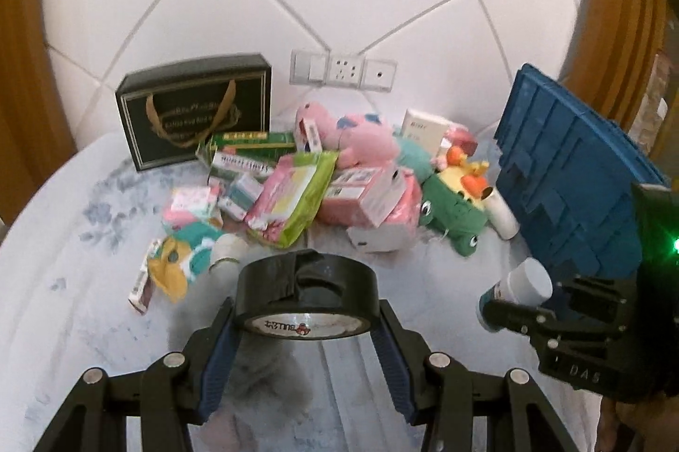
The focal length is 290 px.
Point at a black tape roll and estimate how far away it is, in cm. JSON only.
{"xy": [305, 295], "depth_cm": 8.5}
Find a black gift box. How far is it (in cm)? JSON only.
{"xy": [173, 105], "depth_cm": 43.2}
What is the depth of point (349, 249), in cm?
42.0
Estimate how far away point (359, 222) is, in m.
0.367
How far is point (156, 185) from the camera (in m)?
0.482
